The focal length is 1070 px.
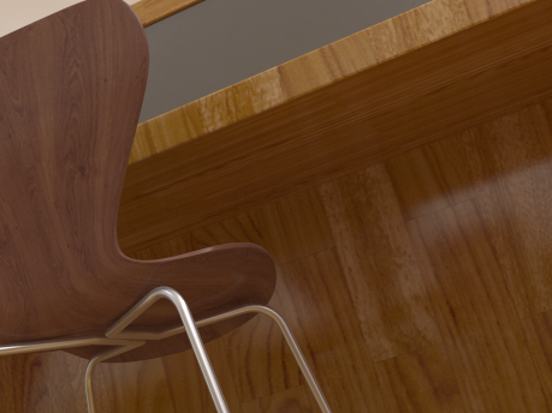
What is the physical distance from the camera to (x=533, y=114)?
1.65 m

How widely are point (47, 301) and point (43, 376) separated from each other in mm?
750

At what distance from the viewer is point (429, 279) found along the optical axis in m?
1.68

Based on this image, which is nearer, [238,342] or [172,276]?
[172,276]

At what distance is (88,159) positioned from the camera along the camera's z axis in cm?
117

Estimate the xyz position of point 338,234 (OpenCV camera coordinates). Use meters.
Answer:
(0.10, 0.05, 1.74)

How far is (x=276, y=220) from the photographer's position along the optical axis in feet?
5.84

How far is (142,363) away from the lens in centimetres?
183

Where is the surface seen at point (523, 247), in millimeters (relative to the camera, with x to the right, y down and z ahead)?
(370, 62, 1635)

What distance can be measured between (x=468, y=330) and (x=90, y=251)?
70 cm

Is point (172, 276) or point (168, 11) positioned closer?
point (172, 276)

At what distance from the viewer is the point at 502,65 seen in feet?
4.64

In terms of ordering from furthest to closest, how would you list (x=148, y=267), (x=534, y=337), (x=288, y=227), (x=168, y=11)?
(x=168, y=11), (x=288, y=227), (x=534, y=337), (x=148, y=267)

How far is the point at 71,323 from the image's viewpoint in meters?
1.22

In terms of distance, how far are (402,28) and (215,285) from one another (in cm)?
37

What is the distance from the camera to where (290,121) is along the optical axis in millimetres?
1391

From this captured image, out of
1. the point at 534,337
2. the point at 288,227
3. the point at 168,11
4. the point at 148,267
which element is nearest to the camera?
the point at 148,267

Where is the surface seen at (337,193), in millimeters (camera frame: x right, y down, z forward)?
(99, -21, 1748)

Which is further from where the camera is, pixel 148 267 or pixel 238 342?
pixel 238 342

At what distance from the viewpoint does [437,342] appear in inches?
65.4

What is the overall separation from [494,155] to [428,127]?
13 centimetres

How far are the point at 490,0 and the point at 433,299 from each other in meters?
0.58

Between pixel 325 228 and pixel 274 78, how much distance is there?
477 mm
